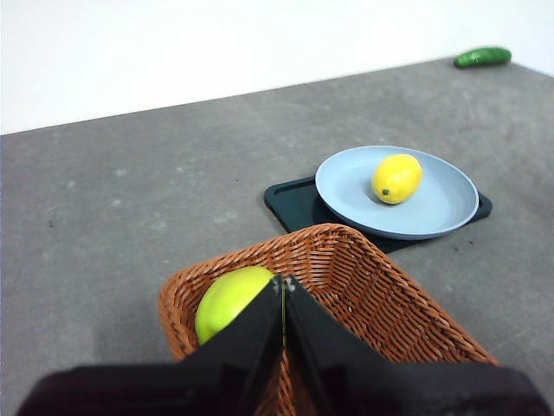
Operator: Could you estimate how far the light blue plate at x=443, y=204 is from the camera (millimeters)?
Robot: 513
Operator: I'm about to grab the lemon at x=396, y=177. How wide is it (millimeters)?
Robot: 67
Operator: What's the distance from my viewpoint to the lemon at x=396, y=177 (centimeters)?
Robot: 48.0
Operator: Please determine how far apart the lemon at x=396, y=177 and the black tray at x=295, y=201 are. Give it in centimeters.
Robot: 13.1
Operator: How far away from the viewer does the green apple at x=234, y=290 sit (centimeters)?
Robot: 29.4
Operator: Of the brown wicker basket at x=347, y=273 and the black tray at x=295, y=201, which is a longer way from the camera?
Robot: black tray
